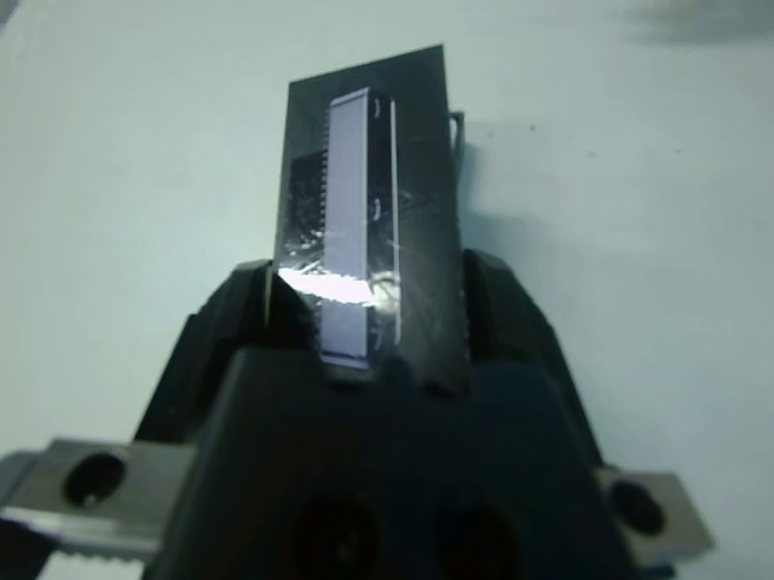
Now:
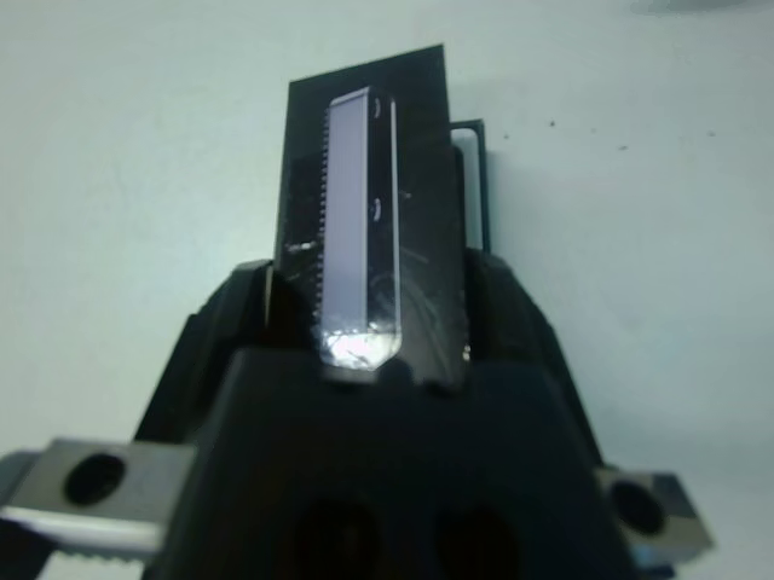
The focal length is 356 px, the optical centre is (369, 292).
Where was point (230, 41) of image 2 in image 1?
[285, 38]
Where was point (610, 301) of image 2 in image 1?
[560, 287]
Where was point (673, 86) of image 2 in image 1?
[657, 107]
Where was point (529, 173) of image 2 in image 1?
[509, 168]
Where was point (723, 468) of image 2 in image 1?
[646, 460]
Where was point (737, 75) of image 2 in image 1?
[723, 103]
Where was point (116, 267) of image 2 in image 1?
[154, 205]
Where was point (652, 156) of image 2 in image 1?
[625, 165]
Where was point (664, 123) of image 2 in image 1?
[642, 138]
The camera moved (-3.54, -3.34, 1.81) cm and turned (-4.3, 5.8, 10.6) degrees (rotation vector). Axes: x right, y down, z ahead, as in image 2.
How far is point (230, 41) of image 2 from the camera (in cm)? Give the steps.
In image 1: (285, 38)
Lens distortion: small
With the camera's turn undone = (285, 38) rotated by (4.3, -5.8, -10.6) degrees = (187, 10)
Parallax in x = 187 − 230 = -43 px
Pixels from centre = 187 − 369 = -182 px
Depth = (focal length × move right − pixels from centre × move ahead) / parallax = (356 × (-3.54) − (-182) × 1.81) / (-43) = (-1260.24 − (-329.42)) / (-43) = -930.82 / (-43) = 21.6 cm
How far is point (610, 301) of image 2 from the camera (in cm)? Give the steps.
In image 1: (560, 287)
Lens distortion: small
With the camera's turn undone = (560, 287) rotated by (4.3, -5.8, -10.6) degrees = (511, 231)
Parallax in x = 511 − 610 = -99 px
Pixels from centre = 511 − 369 = 142 px
Depth = (focal length × move right − pixels from centre × move ahead) / parallax = (356 × (-3.54) − 142 × 1.81) / (-99) = (-1260.24 − 257.02) / (-99) = -1517.26 / (-99) = 15.3 cm
